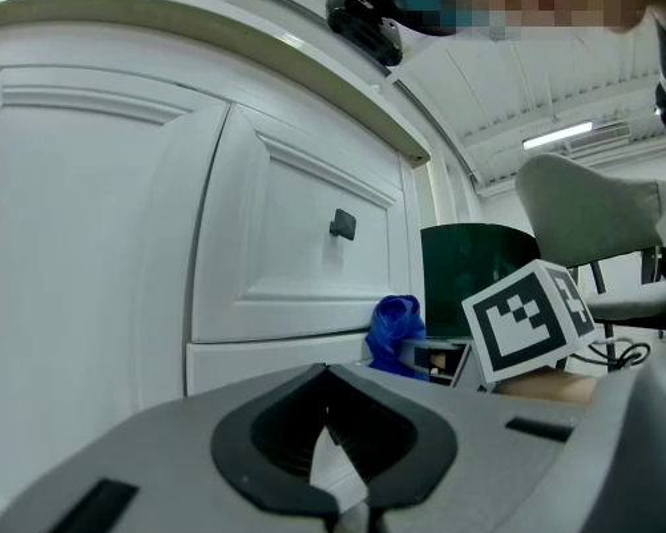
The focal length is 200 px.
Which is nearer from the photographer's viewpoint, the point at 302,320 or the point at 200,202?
the point at 200,202

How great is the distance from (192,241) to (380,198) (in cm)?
25.0

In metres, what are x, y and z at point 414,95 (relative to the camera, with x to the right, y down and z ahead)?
(1.003, -2.088, 1.908)

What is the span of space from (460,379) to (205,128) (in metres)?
0.300

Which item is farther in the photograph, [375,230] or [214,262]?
[375,230]

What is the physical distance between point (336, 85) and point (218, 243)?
0.267m

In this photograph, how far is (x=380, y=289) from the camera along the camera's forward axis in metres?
0.265

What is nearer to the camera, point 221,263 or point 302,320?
point 221,263

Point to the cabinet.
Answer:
[76,263]

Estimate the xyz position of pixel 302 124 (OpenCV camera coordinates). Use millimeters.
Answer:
(-35, -170, 208)

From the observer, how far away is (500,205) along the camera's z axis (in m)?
3.387

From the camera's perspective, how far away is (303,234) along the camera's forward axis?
0.199m

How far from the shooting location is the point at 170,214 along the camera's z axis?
0.118 meters

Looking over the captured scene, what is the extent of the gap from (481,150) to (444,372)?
4110 millimetres

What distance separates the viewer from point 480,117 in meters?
2.172

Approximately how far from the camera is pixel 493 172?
3.257 m

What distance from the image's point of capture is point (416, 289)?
0.318m

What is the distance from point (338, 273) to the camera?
224 mm
